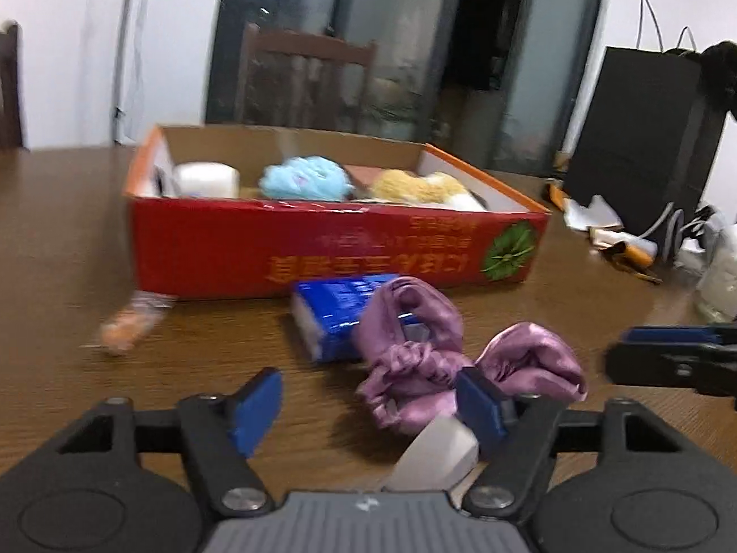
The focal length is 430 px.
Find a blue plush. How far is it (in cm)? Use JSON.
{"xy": [303, 178], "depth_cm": 40.4}
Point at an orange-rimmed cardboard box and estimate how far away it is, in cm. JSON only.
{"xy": [247, 245], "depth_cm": 24.8}
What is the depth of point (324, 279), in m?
0.265
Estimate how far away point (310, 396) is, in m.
0.209
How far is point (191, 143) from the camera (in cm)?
40.4
